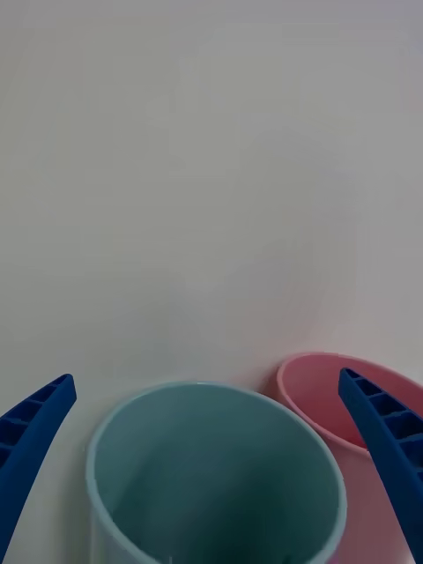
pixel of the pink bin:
column 313, row 392
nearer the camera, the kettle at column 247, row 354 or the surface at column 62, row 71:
not in frame
